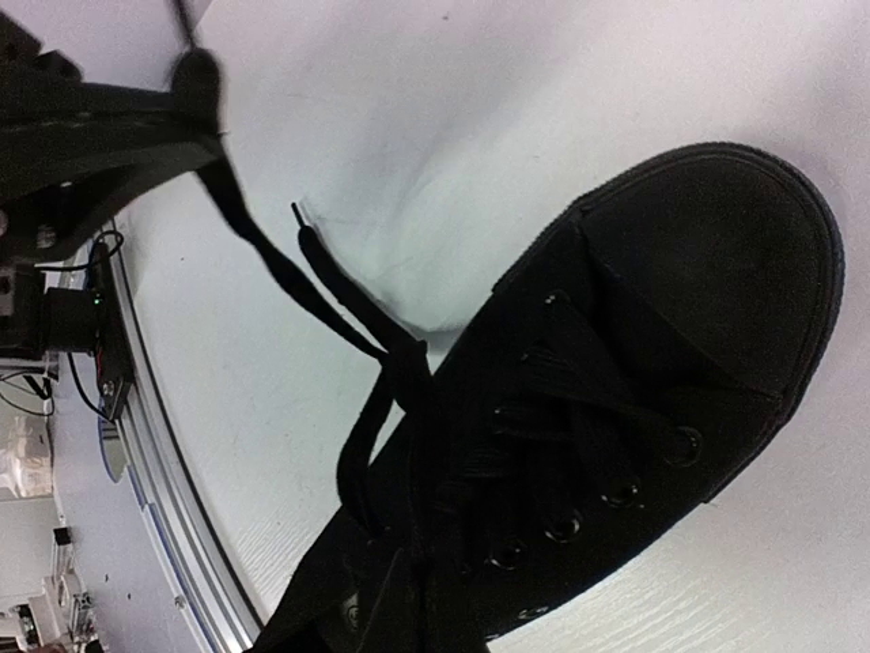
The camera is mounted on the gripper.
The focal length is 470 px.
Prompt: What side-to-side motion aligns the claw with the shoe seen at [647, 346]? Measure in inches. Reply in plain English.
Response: The arm's lateral step to align the jaws with the shoe seen at [647, 346] is 1.9in right.

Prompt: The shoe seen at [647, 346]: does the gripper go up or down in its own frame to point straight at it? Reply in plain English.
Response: In the gripper's frame, the vertical direction toward the shoe seen at [647, 346] is up.

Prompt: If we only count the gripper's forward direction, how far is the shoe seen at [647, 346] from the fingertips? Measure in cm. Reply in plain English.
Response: The remaining forward travel before the fingers are even with the shoe seen at [647, 346] is 2.5cm.

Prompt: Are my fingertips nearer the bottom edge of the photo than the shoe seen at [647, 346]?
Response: Yes.

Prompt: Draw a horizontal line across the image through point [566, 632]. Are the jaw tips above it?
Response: Yes.

